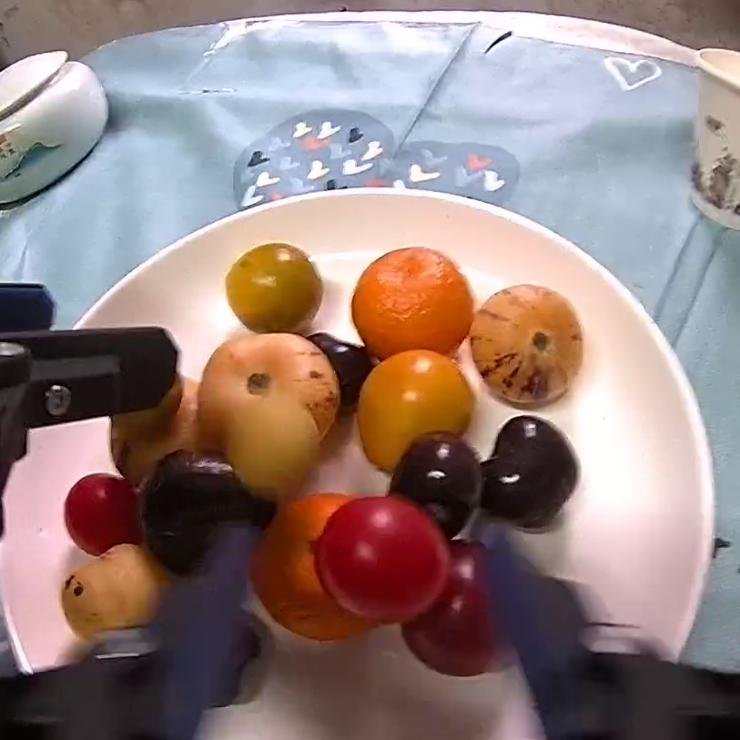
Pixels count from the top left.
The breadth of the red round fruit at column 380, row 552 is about 30 millimetres.
